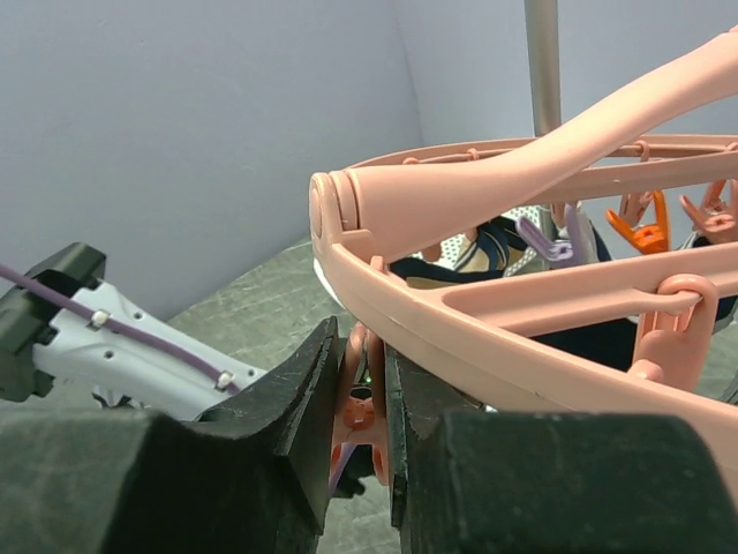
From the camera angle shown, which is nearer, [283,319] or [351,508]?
[351,508]

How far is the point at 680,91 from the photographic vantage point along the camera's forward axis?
6.18 inches

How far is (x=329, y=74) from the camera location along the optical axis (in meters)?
0.819

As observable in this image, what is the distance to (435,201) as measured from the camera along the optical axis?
13.7 cm

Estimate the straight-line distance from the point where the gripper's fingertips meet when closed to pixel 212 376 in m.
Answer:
0.222

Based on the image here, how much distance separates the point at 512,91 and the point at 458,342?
2.240 ft

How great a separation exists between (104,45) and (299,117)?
0.313m

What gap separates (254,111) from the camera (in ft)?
2.571

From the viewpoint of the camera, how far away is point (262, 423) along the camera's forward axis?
68mm

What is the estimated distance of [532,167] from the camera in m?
0.144

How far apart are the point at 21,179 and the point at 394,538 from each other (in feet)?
2.665

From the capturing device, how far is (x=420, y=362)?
0.342ft

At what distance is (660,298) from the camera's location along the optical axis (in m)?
0.112

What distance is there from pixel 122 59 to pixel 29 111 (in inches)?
5.80

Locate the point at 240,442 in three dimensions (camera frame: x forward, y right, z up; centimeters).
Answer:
(4.2, -1.3, -1.6)

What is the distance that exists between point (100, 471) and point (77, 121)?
0.801m

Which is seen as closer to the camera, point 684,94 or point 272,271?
point 684,94

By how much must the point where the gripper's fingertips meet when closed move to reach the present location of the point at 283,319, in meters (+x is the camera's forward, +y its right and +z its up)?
(0.617, -0.155, -0.056)

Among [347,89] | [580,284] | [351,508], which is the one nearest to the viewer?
[580,284]

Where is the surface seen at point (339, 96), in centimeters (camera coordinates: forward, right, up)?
(84.9, -7.3, 33.5)

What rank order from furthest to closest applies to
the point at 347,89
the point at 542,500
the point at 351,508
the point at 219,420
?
the point at 347,89 > the point at 351,508 > the point at 219,420 > the point at 542,500

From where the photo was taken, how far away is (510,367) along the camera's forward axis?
89mm

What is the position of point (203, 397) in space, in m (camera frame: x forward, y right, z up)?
(0.320, -0.124, -0.087)

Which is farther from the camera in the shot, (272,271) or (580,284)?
(272,271)

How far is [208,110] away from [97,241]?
289 mm

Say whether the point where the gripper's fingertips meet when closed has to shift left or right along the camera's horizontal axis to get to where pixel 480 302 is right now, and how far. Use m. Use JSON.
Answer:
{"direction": "right", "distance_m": 0.029}

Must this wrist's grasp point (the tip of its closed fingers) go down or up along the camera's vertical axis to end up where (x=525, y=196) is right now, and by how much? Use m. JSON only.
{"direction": "up", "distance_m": 0.044}
